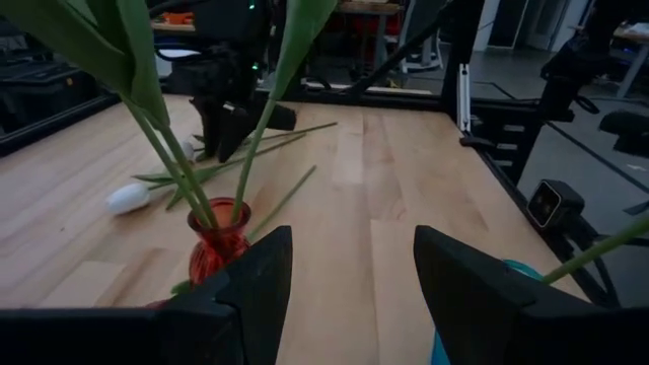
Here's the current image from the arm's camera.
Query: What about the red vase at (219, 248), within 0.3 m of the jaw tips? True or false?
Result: true
